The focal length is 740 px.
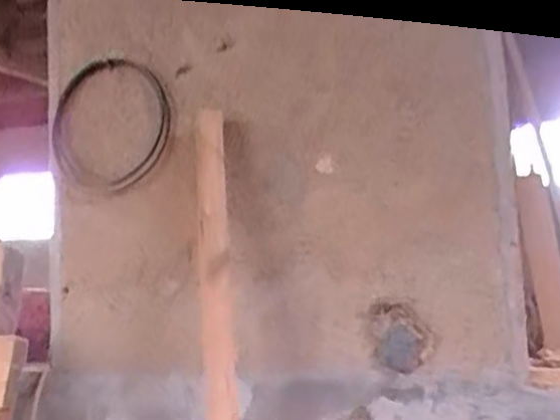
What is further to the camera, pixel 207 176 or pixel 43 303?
pixel 43 303

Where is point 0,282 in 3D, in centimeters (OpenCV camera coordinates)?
(-69.8, 18.2, 183.9)

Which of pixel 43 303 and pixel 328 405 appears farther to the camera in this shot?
pixel 43 303

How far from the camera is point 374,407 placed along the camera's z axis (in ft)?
5.292

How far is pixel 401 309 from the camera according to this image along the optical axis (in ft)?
5.244

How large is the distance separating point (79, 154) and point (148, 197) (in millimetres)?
268

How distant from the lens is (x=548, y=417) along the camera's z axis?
151.3 cm

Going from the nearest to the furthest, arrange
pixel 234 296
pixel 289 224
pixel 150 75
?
pixel 289 224
pixel 234 296
pixel 150 75

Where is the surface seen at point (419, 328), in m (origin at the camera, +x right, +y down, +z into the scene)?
(0.304, 0.257, 1.615)

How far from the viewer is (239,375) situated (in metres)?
1.584

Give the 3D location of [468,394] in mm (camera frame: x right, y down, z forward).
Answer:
(394, 387, 1555)

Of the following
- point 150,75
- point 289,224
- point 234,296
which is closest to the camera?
point 289,224

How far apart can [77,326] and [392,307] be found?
0.734 metres

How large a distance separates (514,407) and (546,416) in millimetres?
65

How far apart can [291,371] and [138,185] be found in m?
0.548

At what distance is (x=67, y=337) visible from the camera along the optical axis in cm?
174.2

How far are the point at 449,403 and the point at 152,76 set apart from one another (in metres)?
0.968

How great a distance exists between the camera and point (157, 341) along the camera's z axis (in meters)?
1.642

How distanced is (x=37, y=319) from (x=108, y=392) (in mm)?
260

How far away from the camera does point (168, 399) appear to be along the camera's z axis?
5.382 feet

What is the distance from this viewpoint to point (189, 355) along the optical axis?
5.261 ft

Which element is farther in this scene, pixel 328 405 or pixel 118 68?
pixel 118 68

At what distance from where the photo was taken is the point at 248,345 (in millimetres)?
1577
